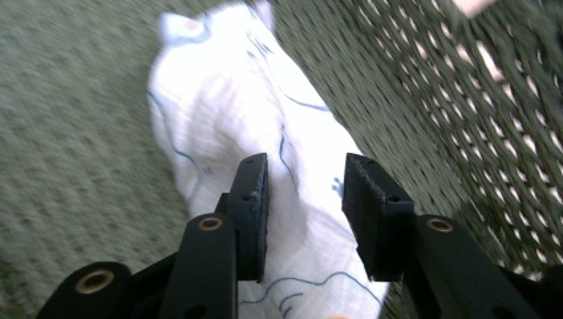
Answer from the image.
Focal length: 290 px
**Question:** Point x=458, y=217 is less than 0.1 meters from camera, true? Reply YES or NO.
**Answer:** NO.

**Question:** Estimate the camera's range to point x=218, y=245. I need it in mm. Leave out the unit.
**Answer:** 63

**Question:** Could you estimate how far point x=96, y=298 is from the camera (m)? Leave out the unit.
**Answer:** 0.051

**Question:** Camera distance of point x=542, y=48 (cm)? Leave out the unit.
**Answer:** 10.8

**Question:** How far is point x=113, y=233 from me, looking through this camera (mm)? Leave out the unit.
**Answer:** 166

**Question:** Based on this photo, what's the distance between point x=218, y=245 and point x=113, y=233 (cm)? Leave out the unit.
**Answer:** 13.6

